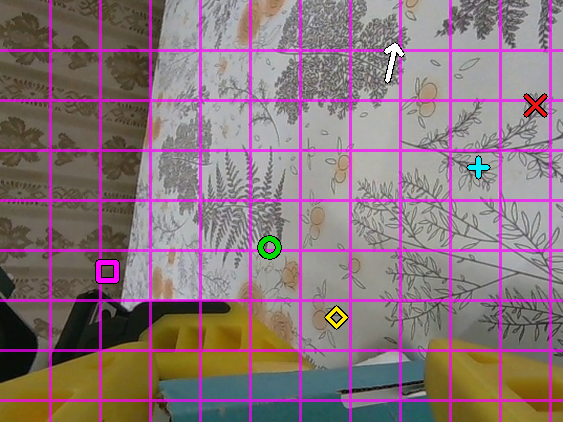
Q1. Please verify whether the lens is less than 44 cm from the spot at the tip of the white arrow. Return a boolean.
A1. True

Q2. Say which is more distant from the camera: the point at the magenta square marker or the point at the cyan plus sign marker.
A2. point at the magenta square marker

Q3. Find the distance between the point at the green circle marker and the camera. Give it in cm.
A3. 29.0

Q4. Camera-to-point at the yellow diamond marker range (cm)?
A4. 22.8

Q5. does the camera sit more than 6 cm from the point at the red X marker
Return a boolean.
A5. True

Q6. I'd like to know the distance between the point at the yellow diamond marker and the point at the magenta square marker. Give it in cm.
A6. 54.0

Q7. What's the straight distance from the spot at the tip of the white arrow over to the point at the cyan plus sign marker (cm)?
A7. 8.3

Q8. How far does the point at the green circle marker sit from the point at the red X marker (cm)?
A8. 18.6

